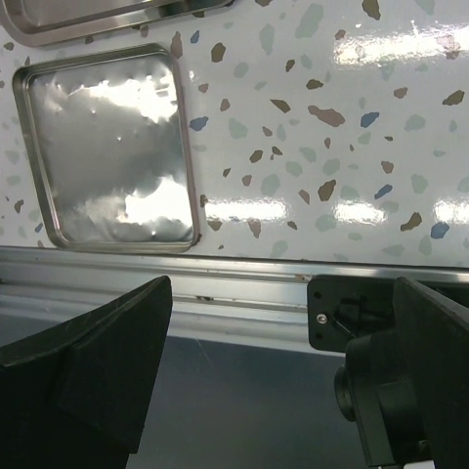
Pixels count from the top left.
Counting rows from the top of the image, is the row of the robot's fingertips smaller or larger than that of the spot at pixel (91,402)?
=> The row number is smaller for the robot's fingertips.
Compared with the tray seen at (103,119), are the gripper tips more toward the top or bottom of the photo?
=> The gripper tips are nearer the bottom of the photo than the tray seen at (103,119).
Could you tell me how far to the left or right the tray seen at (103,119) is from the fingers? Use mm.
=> Close to 175 millimeters to the left.
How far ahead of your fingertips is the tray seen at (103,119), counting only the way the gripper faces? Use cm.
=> I'd say 24.3 centimeters.
